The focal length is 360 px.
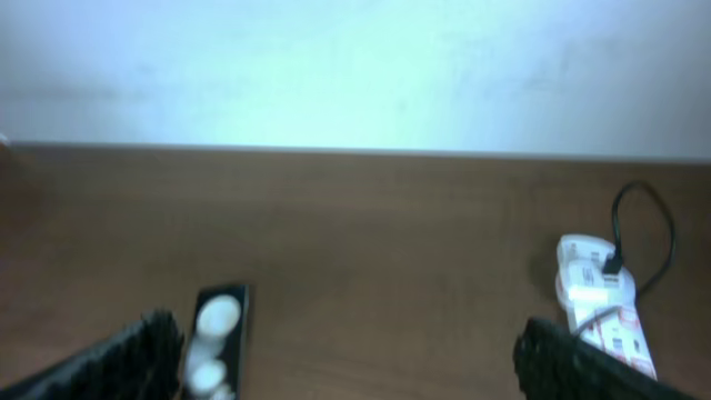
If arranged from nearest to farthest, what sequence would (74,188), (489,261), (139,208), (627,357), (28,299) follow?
(627,357), (489,261), (28,299), (139,208), (74,188)

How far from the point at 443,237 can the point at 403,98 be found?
235 mm

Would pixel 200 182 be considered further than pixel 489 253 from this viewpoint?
Yes

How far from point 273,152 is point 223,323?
0.351 metres

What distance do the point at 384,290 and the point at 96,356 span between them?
0.424m

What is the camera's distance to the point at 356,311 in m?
0.455

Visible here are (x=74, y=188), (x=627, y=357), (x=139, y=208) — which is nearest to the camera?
(x=627, y=357)

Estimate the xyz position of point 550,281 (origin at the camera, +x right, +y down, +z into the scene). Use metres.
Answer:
(0.248, 0.104, 0.448)

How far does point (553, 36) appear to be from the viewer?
477 mm

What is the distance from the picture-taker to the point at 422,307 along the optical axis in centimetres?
44.7

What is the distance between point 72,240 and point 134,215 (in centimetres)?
10.5

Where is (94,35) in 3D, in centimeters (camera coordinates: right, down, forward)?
(-44.3, -28.2, 61.4)

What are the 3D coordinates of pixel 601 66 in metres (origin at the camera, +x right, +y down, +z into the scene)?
(0.343, -0.183, 0.491)

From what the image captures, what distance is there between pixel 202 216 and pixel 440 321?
1.372 feet

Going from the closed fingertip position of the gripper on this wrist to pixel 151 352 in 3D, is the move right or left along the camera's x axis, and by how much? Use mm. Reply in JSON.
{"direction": "left", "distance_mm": 46}

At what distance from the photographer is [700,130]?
52.7 cm

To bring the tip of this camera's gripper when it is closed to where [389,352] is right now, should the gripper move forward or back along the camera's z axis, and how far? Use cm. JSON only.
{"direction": "forward", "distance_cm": 32.0}

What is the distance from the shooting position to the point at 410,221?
544 millimetres

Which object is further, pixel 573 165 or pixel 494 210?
pixel 573 165

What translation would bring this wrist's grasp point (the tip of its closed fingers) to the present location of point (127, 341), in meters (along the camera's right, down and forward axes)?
(-0.046, -0.005, -0.021)

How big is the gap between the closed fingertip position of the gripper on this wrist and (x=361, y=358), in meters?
0.353

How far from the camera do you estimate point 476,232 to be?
514mm

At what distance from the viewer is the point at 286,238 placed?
1.814 feet

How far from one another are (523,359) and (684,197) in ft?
1.967

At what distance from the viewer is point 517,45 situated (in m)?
0.494

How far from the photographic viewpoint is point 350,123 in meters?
0.642
